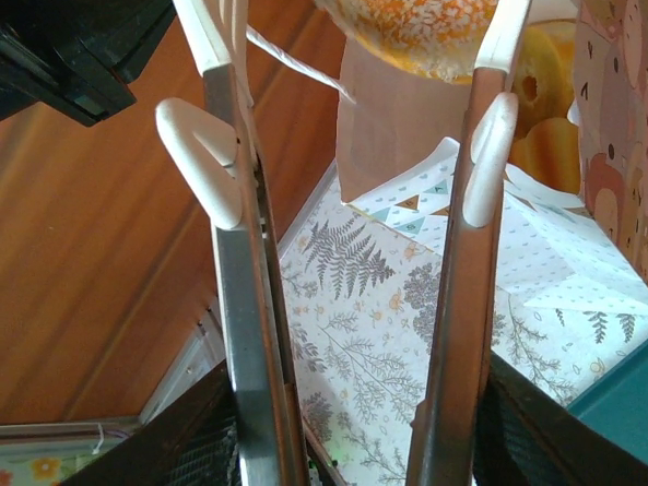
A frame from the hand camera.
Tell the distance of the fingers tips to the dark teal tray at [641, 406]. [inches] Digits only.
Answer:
12.1
